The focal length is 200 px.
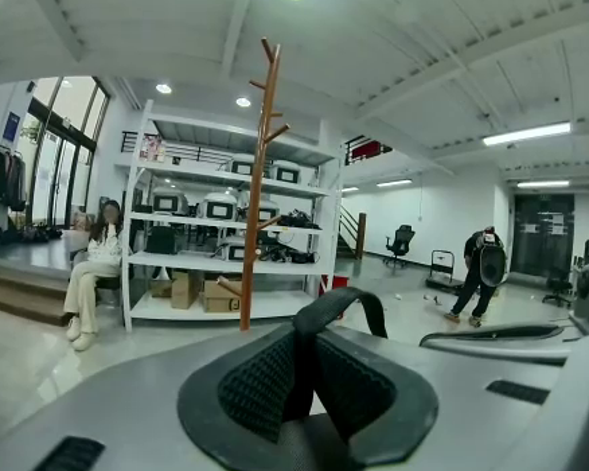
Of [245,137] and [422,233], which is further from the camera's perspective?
[422,233]

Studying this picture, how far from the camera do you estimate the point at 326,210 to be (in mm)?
2448

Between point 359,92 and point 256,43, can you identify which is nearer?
point 256,43

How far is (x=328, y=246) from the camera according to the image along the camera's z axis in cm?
235.4

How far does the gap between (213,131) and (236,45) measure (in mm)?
902

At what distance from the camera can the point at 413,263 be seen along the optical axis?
5.042 m

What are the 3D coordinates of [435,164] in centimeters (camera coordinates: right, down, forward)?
(294.3, -146.7, 359.7)

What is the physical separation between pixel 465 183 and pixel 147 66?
610.3 centimetres

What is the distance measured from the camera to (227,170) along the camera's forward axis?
1.809 m

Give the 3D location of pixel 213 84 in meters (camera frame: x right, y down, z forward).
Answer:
(-0.993, -1.826, 2.006)

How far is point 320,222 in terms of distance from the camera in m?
2.502

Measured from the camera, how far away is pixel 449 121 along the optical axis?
239.1 cm

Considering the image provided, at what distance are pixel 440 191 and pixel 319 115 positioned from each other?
3841 mm

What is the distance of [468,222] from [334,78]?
4163 millimetres

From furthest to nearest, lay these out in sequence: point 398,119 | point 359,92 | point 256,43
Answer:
1. point 398,119
2. point 359,92
3. point 256,43

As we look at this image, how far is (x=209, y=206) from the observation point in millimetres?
1688

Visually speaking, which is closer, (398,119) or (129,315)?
(129,315)

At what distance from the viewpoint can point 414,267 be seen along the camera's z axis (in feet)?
16.534

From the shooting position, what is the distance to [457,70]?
125.9cm

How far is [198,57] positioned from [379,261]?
6120mm

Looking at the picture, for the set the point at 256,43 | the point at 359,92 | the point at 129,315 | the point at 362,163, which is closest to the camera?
the point at 129,315

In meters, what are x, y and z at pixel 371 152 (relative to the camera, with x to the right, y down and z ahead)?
(2.275, -2.433, 5.476)

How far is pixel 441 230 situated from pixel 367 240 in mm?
2441
